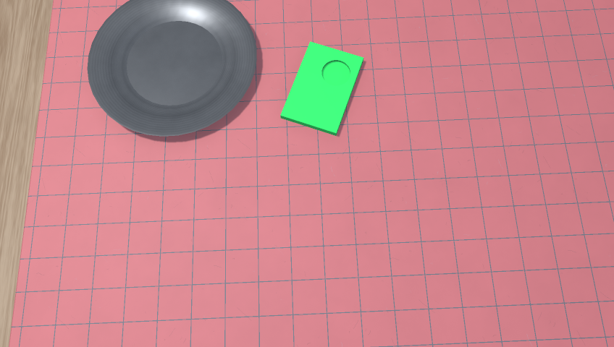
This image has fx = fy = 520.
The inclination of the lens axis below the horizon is 72°.
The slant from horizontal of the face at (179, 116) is 12°.
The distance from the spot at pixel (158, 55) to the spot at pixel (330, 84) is 23 centimetres.
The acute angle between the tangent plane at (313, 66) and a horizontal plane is 0°.
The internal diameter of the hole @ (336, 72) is 4 centimetres.
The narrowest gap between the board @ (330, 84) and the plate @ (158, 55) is 5 centimetres.
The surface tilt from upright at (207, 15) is 74°.
